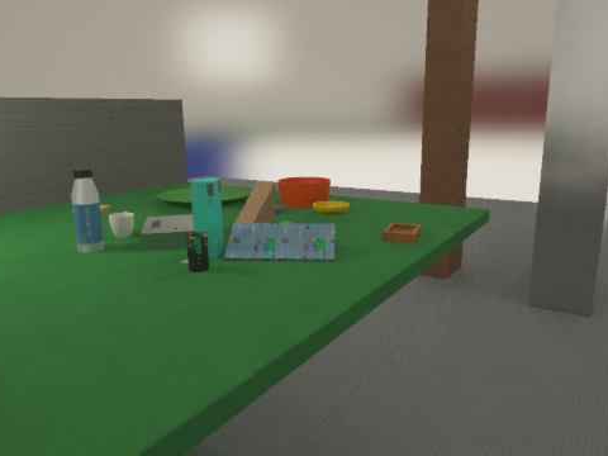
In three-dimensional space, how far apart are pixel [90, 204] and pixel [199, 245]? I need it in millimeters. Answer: 243 mm
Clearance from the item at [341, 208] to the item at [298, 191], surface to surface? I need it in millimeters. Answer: 32 mm
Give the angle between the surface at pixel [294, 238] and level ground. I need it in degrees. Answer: 24 deg
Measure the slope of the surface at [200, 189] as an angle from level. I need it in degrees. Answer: 90 deg
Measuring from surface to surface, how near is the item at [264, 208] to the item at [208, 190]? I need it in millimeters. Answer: 113 mm
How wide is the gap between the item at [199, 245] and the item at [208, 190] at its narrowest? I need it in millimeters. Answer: 44 mm
